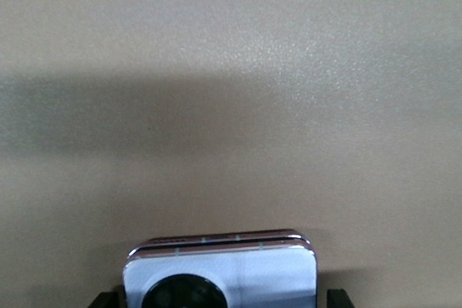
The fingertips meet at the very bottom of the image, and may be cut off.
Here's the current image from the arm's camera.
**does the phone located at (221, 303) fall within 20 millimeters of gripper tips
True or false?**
False.

